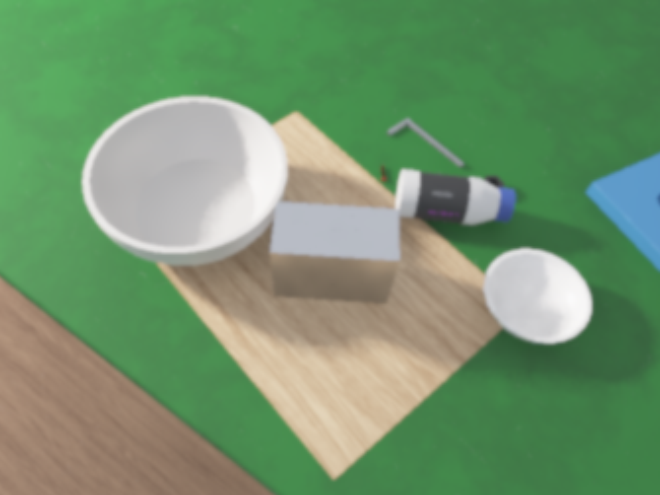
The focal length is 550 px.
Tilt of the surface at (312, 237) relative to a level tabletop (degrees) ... 0 degrees
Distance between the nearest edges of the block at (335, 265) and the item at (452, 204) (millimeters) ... 37 mm
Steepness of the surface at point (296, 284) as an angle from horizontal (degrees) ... 90 degrees
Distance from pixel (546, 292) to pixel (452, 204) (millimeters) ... 113 mm
